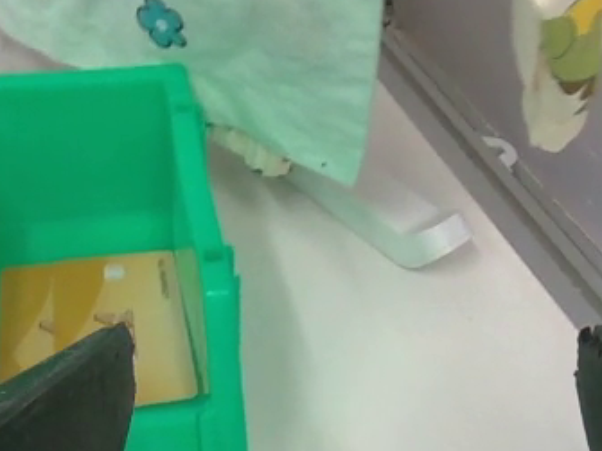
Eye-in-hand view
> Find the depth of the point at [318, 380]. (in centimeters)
32.1 centimeters
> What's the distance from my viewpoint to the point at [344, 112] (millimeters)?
309 millimeters
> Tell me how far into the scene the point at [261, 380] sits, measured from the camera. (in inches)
12.6 inches
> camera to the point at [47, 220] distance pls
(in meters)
0.377 meters
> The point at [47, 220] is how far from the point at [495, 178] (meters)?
0.250 meters
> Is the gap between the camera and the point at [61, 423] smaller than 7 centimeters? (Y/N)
N
